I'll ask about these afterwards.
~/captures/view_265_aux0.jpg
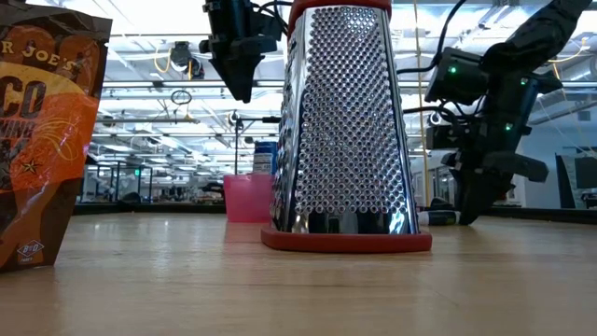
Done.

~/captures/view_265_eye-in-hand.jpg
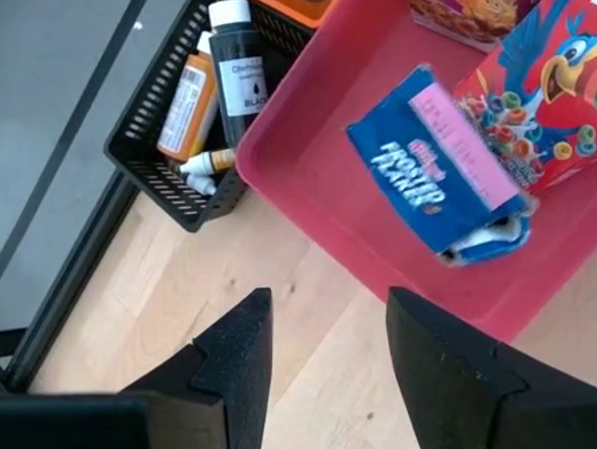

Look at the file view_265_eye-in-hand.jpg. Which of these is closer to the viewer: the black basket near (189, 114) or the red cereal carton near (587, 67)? the red cereal carton
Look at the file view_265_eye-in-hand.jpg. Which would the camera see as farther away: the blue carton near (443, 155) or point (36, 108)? point (36, 108)
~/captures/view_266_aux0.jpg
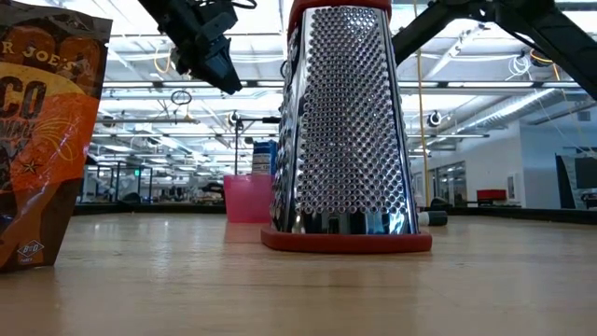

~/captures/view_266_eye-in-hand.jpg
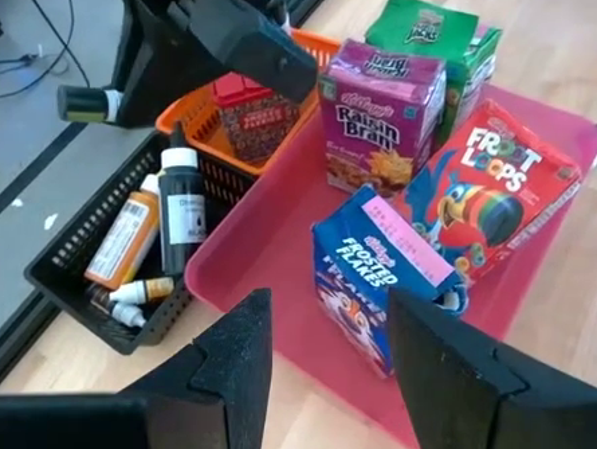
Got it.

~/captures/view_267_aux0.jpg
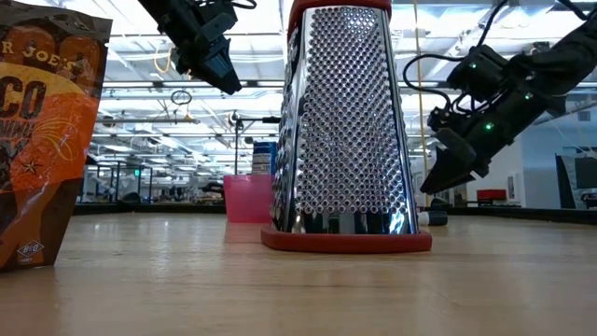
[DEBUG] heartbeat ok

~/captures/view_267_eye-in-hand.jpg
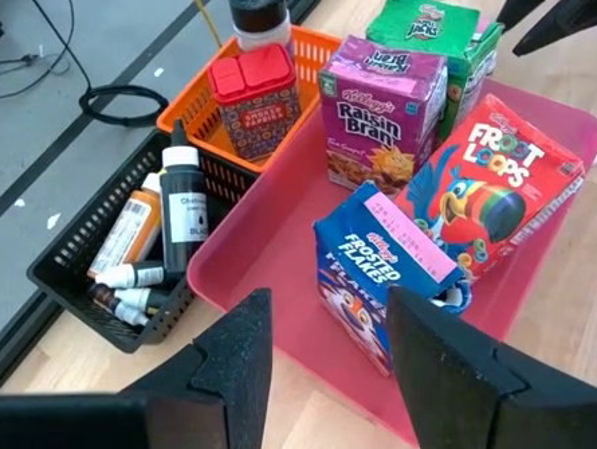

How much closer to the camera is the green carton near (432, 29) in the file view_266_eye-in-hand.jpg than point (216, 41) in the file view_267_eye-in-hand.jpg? 51.3 inches
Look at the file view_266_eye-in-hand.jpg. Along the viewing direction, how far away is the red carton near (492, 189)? 10.7 inches
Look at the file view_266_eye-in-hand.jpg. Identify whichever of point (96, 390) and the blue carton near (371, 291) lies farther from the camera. point (96, 390)
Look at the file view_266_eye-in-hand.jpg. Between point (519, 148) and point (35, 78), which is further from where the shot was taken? point (35, 78)
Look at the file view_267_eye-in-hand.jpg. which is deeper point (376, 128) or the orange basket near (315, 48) the orange basket near (315, 48)
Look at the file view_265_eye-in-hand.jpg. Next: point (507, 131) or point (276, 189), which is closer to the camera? point (507, 131)
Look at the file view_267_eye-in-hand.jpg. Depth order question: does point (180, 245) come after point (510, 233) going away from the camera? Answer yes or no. yes
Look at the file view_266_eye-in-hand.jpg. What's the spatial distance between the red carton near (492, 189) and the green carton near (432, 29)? 4.3 inches
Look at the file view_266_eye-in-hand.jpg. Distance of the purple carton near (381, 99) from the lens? 10.5 inches
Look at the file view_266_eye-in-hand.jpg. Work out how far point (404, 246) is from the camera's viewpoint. 8.5 inches
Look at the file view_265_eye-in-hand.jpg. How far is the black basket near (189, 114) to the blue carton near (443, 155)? 8.2 inches
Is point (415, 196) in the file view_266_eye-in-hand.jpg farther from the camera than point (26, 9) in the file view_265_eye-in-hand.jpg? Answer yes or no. no
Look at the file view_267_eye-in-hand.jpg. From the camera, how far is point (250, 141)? 14.8 inches
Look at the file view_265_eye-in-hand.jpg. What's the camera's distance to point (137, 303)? 14.7 inches
